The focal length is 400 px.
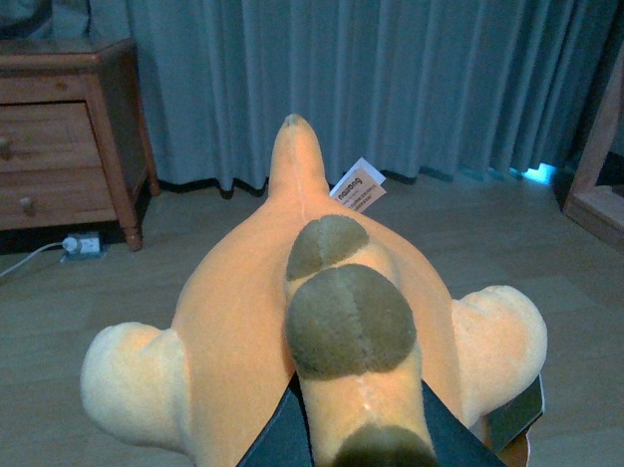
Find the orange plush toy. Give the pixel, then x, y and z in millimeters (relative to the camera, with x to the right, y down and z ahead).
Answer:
(320,324), at (1, 15, 66)

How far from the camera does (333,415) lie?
0.062m

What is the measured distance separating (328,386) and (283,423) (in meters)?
0.014

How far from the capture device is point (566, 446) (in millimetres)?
651

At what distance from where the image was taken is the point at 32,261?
3.507ft

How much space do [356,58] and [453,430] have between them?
1287mm

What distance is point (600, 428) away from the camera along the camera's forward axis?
677mm

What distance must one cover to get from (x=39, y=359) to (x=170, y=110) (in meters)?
0.769

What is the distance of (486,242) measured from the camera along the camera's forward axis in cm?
113.3

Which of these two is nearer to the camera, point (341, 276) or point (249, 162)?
point (341, 276)

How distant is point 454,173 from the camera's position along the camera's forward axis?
1.413 m

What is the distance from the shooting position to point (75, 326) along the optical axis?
0.871 m

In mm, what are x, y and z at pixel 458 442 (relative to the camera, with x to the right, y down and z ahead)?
(25, 36, 67)

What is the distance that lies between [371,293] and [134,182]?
3.762ft

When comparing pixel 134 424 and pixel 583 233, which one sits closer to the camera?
pixel 134 424

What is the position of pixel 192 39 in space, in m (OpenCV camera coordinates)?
(-0.341, -0.557, 1.135)

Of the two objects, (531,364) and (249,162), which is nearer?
(531,364)

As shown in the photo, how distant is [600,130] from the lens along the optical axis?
3.714 ft
